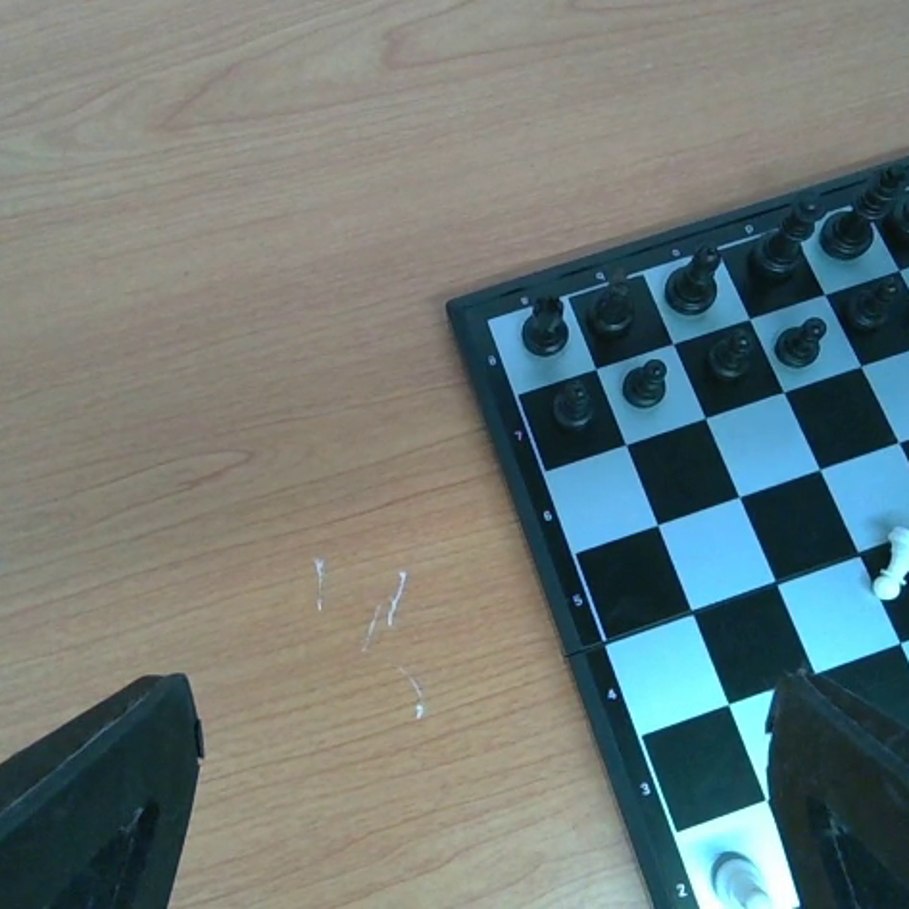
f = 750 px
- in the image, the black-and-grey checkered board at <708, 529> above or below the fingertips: Above.
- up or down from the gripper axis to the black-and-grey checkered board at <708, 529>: Down.
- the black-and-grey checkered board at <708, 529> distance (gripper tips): 191 mm.
